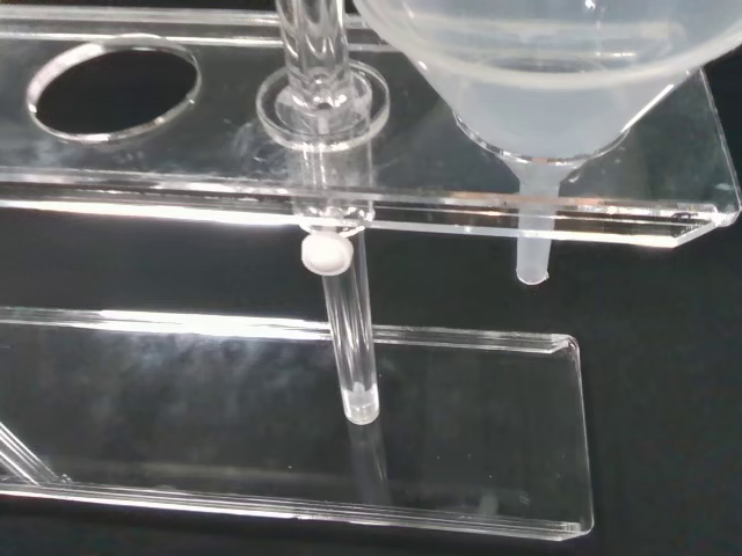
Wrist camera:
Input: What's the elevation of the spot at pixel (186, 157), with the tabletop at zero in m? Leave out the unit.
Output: 0.179
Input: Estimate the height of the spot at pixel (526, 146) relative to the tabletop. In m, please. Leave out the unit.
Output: 0.187
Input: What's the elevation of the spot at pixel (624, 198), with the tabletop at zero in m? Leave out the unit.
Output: 0.177
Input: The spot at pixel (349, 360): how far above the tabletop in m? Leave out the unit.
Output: 0.059
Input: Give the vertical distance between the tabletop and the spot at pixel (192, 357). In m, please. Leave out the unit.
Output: 0.000
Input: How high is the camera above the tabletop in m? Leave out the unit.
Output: 0.292
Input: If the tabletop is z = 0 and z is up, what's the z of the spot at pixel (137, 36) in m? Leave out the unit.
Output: 0.180
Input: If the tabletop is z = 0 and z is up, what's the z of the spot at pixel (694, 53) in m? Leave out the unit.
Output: 0.216
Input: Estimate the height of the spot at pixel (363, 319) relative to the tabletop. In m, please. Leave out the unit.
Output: 0.083
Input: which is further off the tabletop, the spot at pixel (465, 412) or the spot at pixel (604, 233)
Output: spot at pixel (604, 233)
